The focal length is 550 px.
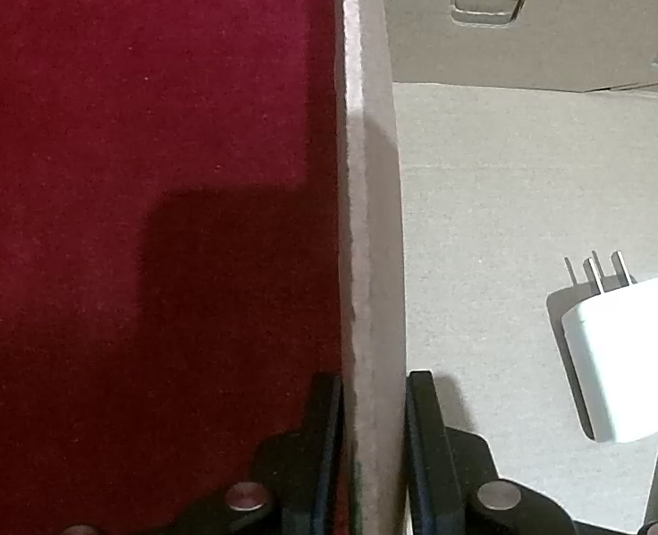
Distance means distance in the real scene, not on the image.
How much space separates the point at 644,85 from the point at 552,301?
123 mm

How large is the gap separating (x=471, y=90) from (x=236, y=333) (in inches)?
5.67

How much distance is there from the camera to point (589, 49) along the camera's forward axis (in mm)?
204

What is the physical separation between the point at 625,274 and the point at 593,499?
0.292 feet

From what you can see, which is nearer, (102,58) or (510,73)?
(510,73)

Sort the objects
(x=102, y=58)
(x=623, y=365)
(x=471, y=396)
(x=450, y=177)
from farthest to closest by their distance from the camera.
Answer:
(x=102, y=58), (x=450, y=177), (x=471, y=396), (x=623, y=365)

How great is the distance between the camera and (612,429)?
156mm

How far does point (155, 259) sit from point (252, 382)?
6.4cm

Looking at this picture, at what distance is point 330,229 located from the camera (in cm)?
21.3

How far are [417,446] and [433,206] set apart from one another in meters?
0.13

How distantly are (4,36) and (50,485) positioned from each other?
26.3cm

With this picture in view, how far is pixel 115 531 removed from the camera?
6.64 inches

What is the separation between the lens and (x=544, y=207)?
0.685ft

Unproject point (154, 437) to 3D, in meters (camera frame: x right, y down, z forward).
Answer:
(-0.062, 0.060, 0.182)

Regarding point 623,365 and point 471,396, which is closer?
point 623,365

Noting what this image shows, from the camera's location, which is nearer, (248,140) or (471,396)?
(471,396)

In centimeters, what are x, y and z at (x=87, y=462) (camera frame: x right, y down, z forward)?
(-8.9, 7.1, 17.9)

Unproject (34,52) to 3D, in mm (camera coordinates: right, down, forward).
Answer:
(-171, -121, 268)

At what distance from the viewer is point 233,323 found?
199mm

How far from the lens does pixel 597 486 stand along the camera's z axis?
0.553ft

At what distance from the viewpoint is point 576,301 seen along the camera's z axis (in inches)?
7.65

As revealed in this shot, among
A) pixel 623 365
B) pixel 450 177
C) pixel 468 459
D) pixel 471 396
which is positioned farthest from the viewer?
pixel 450 177

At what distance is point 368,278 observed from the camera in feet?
0.29
